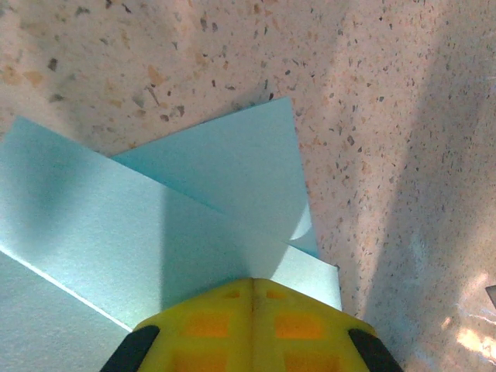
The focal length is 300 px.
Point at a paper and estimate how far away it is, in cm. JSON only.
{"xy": [118, 236], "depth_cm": 6.7}
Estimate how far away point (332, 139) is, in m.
0.113
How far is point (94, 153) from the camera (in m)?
0.064
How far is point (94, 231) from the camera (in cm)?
6.4
